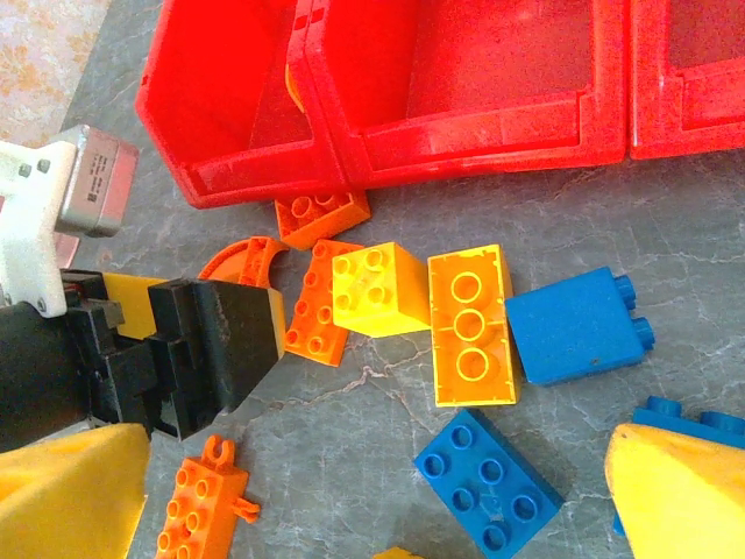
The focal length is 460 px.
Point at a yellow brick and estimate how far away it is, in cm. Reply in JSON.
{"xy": [378, 289], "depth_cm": 19.0}
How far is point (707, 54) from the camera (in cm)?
18.8
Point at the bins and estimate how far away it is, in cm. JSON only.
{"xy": [466, 82], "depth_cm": 24.2}
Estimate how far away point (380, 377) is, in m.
0.223
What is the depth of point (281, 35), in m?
0.335
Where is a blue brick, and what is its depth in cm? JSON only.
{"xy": [489, 483], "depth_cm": 16.5}
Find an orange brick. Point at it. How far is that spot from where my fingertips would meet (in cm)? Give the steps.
Where the fingertips would meet: at (379, 446), depth ≈ 9.3 cm
Orange brick: at (204, 501), depth ≈ 23.1 cm
Ahead = object depth - fingertip depth = 23.1 - 9.3 = 13.8 cm
Right of the fingertips ≈ -8.9 cm
Down from the fingertips ≈ 8.0 cm
Straight-line distance = sqrt(ahead^2 + right^2 + down^2) = sqrt(13.8^2 + (-8.9)^2 + 8.0^2) = 18.3 cm
